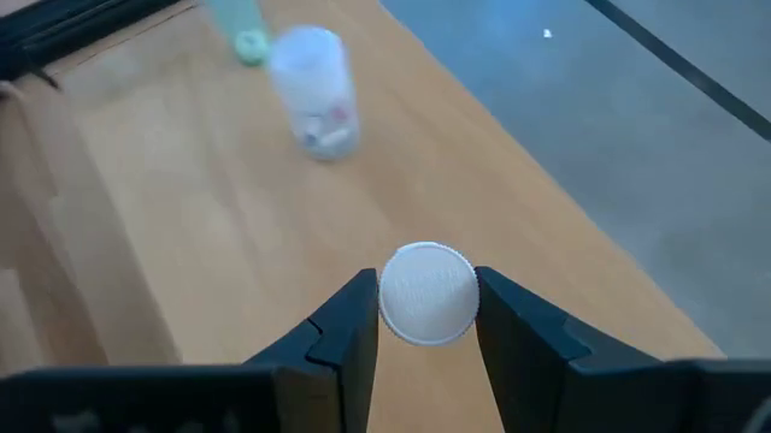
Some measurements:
The physical length of the bottle at x=309, y=71 comes to roughly 6 centimeters.
When the white cap at x=429, y=286 and the bottle at x=309, y=71 are compared by camera distance, the farther is the bottle.
Measured across, the bottle at x=309, y=71 comes to 3 centimeters.
